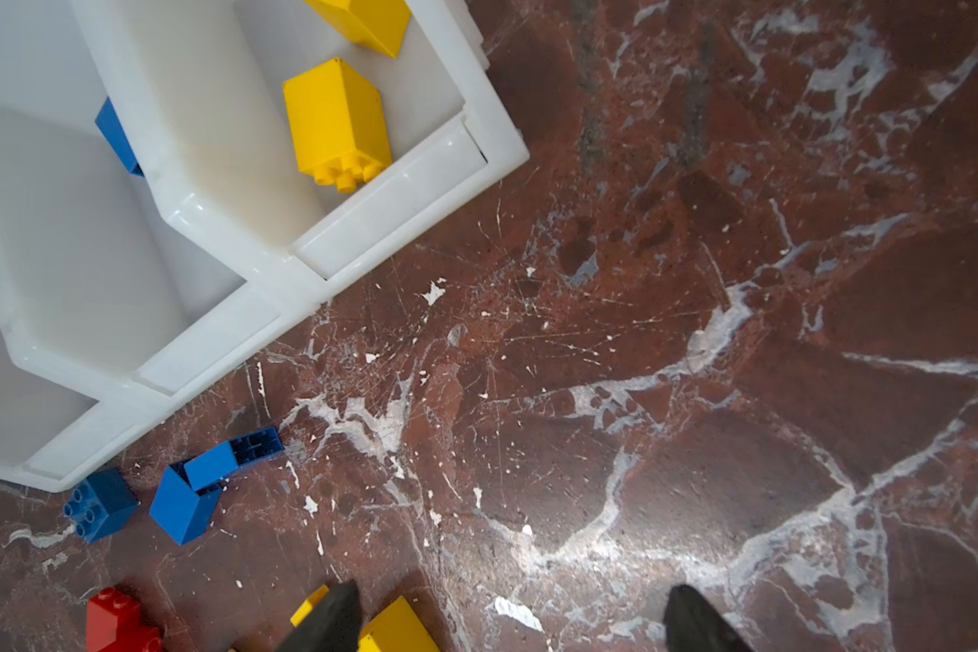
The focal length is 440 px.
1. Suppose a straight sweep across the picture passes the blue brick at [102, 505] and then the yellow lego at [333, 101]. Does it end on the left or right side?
right
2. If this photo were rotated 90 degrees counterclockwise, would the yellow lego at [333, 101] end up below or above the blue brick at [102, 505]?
above
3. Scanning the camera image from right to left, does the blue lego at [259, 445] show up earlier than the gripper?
no
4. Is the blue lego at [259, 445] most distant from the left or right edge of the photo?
right
